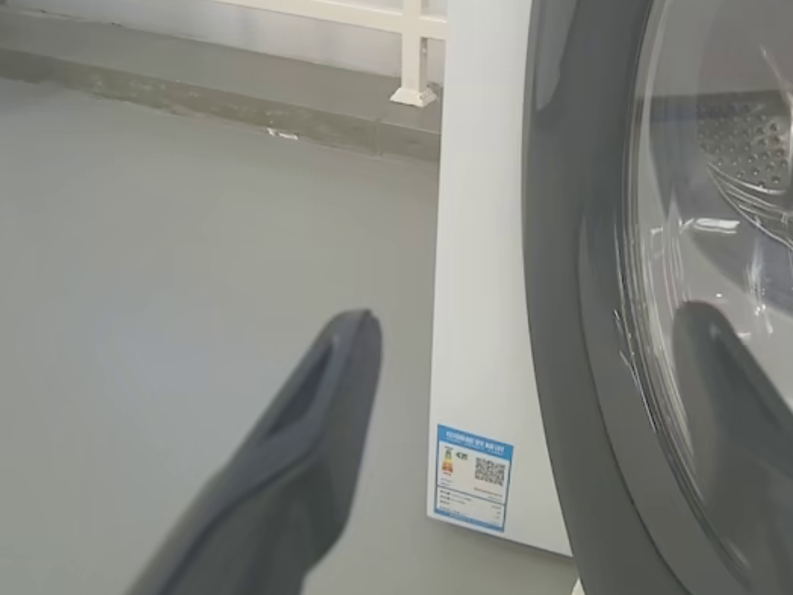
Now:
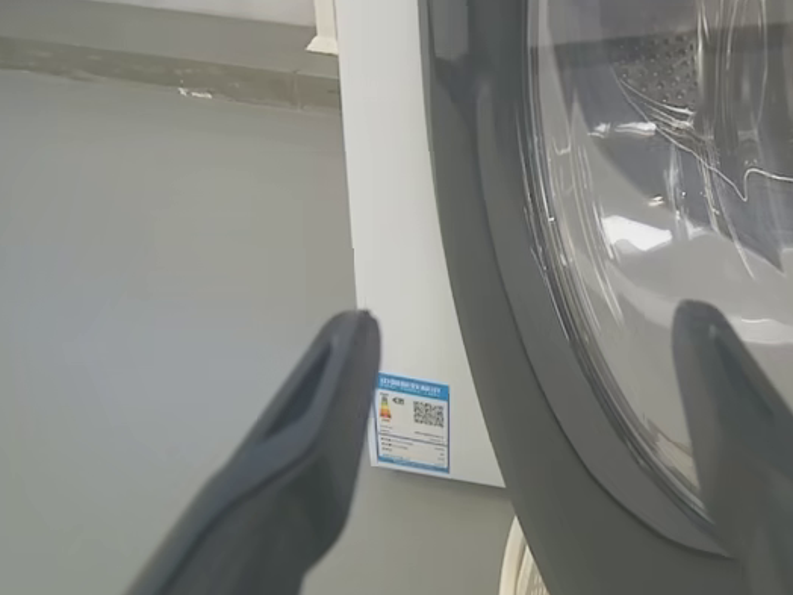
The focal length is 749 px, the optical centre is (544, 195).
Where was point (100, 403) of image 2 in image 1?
[173, 429]
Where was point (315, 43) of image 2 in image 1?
[399, 94]
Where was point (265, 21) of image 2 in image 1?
[353, 71]
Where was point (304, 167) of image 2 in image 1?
[379, 213]
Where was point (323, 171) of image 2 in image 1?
[396, 219]
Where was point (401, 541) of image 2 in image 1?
out of view
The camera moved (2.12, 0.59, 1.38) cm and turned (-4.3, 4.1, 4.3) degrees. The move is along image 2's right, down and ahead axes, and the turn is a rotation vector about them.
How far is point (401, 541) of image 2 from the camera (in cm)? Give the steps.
In image 1: out of view, so can't triangulate
Depth ≈ 59.1 cm
